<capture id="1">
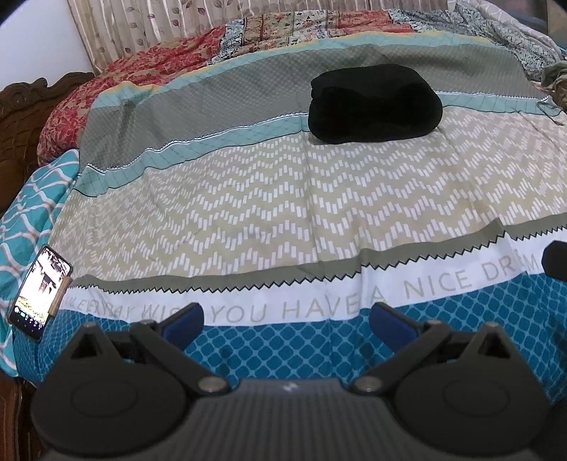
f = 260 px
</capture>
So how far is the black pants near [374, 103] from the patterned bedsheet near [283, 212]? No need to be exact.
199 millimetres
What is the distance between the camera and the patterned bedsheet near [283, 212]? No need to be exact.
300 millimetres
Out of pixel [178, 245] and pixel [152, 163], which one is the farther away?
pixel [152, 163]
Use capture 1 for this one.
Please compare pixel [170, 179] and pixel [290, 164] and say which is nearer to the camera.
pixel [290, 164]
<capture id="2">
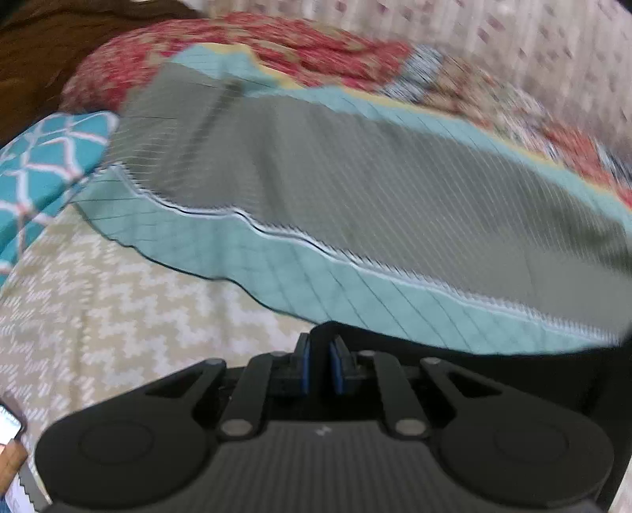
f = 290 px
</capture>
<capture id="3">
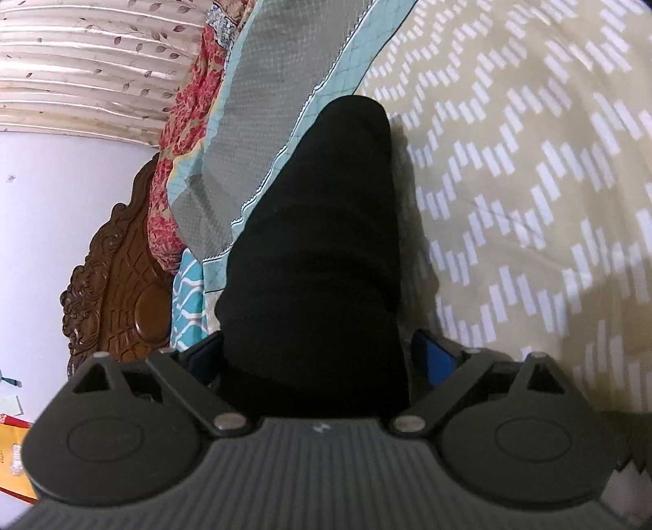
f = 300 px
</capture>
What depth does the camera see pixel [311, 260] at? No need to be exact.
115 millimetres
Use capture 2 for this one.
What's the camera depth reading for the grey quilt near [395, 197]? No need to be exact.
352 millimetres
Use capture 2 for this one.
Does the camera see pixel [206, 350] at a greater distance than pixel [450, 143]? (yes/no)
no
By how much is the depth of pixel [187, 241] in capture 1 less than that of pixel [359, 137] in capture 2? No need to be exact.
84 millimetres
